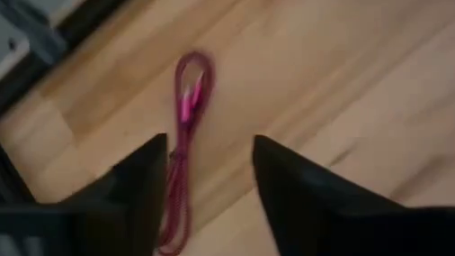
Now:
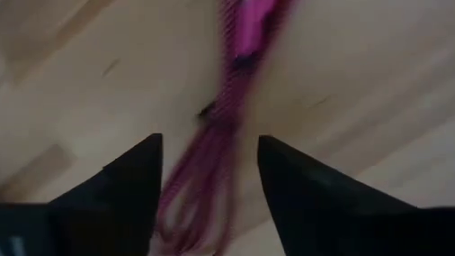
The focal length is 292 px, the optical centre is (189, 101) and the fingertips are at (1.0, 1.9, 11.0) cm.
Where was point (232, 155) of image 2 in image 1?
[186, 177]
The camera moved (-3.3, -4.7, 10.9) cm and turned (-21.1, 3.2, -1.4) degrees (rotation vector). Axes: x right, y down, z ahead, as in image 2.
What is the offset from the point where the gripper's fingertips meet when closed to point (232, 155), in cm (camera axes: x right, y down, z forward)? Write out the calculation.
In image 1: (186, 177)
Lens distortion: small
Without the rotation = (186, 177) rotated by (21.1, -3.2, 1.4) degrees = (169, 67)
Parallax in y = 67 − 155 = -88 px
Pixels from centre = 67 − 101 = -34 px
Depth = (focal length × move down − pixels from centre × move ahead) / parallax = (292 × (-4.7) − (-34) × 10.9) / (-88) = (-1372.4 − (-370.6)) / (-88) = -1001.8 / (-88) = 11.4 cm
Right of the camera = (x − centre x) × depth / focal length = (232 − 189) × 11.4 / 292 = 1.7 cm
Down from the camera = (y − centre y) × depth / focal length = (155 − 101) × 11.4 / 292 = 2.1 cm
Offset = (right, down, depth) − fingertips = (1.7, 2.1, 11.4) − (1.0, 1.9, 11.0) = (0.7, 0.2, 0.4) cm
If I closed now, would that point be between the fingertips? yes
